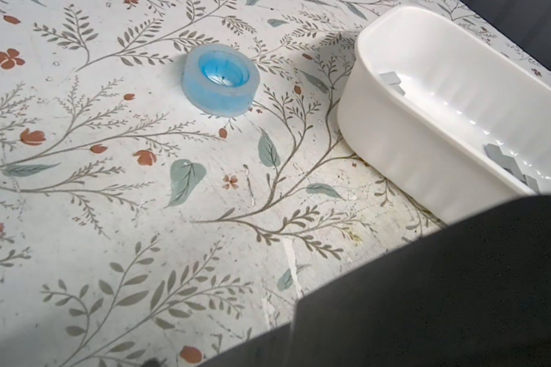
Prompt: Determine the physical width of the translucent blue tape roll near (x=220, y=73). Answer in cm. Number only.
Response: 4.8

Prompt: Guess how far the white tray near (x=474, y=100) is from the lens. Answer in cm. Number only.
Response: 37.0

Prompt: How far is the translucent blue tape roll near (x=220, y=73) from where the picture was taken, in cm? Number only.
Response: 28.0

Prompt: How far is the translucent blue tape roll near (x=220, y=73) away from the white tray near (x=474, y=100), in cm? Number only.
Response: 23.6

